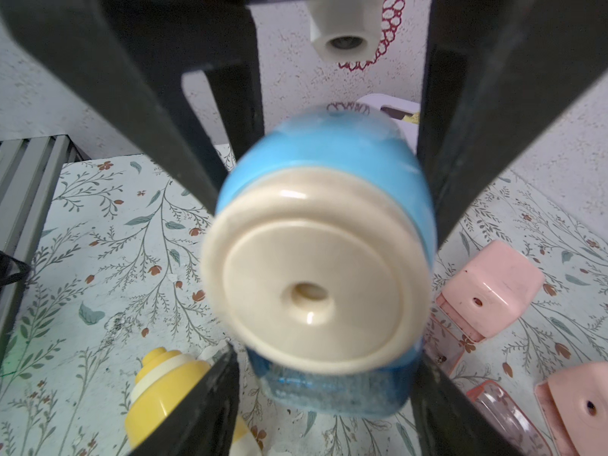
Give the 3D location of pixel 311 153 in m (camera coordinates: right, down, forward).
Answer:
(0.002, -0.014, 0.051)

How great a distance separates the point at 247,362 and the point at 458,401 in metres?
0.20

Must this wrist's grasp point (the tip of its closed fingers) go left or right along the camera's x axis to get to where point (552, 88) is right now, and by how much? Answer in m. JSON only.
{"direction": "right", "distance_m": 0.031}

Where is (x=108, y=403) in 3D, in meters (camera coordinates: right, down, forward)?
(-0.146, 0.124, 0.208)

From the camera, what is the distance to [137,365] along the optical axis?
22.5cm

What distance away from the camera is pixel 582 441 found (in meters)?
0.17

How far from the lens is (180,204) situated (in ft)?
1.12

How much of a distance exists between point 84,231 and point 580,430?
18.93 inches

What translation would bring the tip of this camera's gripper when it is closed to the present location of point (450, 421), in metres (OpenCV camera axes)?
(0.029, -0.003, -0.033)

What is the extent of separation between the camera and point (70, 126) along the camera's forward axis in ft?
1.35

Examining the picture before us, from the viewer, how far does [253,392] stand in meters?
0.21

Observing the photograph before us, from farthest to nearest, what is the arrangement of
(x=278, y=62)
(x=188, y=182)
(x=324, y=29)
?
(x=278, y=62) → (x=324, y=29) → (x=188, y=182)

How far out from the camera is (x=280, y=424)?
202 mm

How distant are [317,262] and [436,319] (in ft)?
0.89

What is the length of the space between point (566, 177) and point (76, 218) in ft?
2.42

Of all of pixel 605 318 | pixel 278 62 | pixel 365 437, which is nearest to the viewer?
pixel 365 437

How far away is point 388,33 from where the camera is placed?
0.48 m

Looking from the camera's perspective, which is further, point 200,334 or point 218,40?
point 200,334

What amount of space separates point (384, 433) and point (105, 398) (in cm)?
21.7

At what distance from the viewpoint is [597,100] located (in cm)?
35.7

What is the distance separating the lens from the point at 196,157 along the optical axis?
0.06 m

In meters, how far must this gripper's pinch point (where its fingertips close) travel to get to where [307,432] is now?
0.14

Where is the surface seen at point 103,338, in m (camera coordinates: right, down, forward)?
(-0.171, 0.088, 0.236)

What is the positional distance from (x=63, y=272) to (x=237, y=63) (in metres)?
0.30

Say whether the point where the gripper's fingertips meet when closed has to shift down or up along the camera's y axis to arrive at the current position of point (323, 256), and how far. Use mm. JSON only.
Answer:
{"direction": "up", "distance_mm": 44}

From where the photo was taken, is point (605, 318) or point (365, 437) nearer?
point (365, 437)
